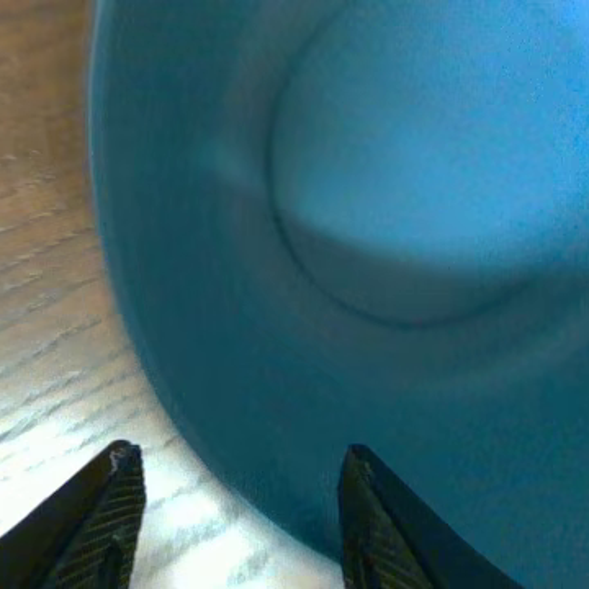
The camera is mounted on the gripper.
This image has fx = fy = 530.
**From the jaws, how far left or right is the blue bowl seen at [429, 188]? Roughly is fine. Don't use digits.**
Right by five centimetres

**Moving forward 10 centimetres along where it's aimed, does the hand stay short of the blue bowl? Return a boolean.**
False

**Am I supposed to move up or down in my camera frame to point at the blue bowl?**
Up

